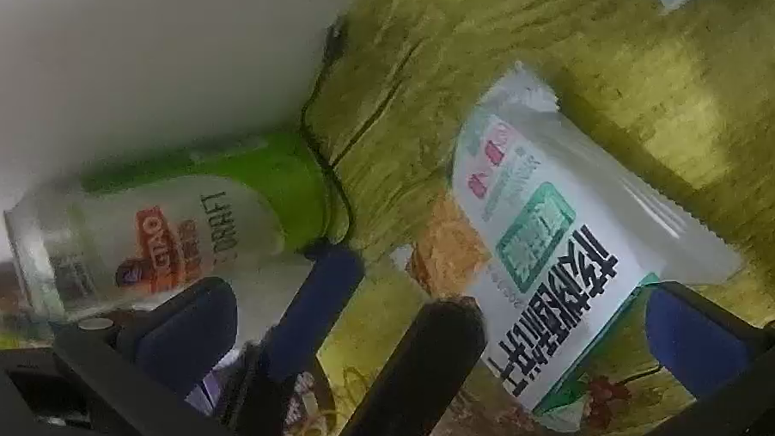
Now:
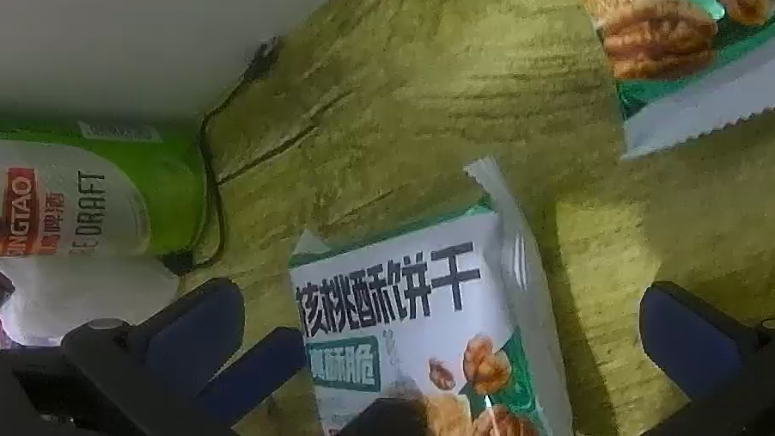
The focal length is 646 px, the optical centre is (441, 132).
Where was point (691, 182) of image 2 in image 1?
[735, 21]
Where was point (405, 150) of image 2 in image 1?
[483, 76]
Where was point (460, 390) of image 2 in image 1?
moved
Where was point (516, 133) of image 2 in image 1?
[572, 28]
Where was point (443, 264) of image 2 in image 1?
moved
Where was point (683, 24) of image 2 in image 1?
out of view
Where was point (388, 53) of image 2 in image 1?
out of view
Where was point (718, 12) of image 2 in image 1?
out of view
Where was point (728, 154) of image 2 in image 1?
out of view
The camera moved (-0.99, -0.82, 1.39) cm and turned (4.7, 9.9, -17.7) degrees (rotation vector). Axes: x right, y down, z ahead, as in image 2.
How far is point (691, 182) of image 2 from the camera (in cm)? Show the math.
In image 1: (735, 21)
Lens distortion: too large to triangulate
Estimated depth ≈ 15.2 cm
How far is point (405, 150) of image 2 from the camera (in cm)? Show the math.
In image 1: (483, 76)
Lens distortion: small
Corrected for the turn = (483, 76) rotated by (-4.7, -9.9, 17.7) degrees = (380, 127)
Disparity in x = 380 - 405 = -25 px
Pixels from centre = 380 - 441 = -61 px
Depth = (focal length * move right - pixels from centre * move ahead) / disparity = (646 * (-0.99) - (-61) * 1.39) / (-25) = (-639.54 - (-84.79)) / (-25) = -554.75 / (-25) = 22.2 cm
